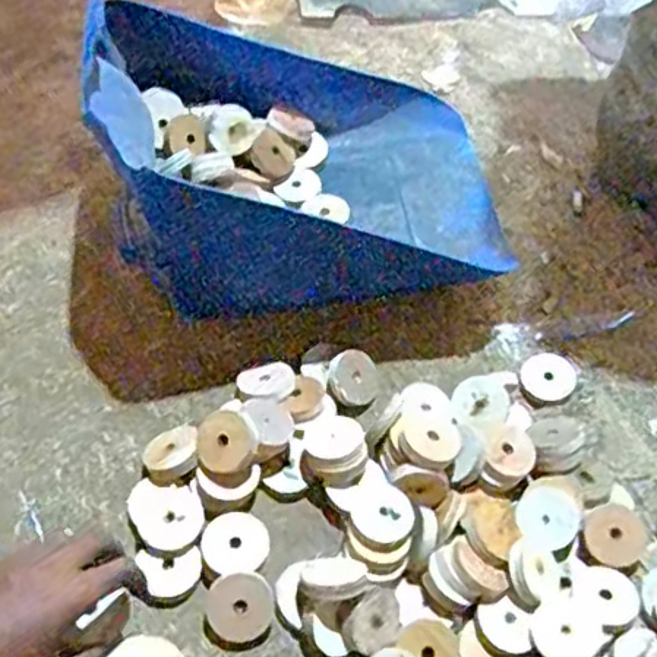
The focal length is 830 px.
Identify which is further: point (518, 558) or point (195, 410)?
point (195, 410)

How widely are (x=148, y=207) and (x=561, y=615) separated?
1.496 ft

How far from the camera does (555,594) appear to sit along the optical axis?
2.118 feet

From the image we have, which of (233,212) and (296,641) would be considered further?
(233,212)

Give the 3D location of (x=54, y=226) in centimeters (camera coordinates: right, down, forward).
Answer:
(-28.0, -10.5, 84.5)

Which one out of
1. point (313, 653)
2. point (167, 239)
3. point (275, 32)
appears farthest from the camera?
point (275, 32)

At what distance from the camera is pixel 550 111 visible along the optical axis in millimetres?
973

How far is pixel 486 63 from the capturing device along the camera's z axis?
3.469 feet

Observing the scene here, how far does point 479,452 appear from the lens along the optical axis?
69.3 cm

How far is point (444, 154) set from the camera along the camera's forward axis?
0.900 metres

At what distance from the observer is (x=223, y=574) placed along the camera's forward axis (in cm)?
63.2

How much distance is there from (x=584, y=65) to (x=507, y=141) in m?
0.192

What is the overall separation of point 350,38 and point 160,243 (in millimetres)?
508

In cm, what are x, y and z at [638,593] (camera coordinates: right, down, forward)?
(24.5, 20.9, 65.6)

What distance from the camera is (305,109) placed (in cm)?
90.8

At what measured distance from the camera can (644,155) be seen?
0.851 metres

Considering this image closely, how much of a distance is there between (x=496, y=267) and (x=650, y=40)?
0.268 metres

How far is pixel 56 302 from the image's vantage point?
797 millimetres

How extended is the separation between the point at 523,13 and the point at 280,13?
1.063ft

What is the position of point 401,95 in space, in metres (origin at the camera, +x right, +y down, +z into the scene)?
(0.082, -0.260, 0.921)

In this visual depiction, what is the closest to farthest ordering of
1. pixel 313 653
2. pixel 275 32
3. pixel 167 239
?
pixel 313 653 < pixel 167 239 < pixel 275 32

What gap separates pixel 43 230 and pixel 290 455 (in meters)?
0.362

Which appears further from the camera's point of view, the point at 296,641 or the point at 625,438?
the point at 625,438
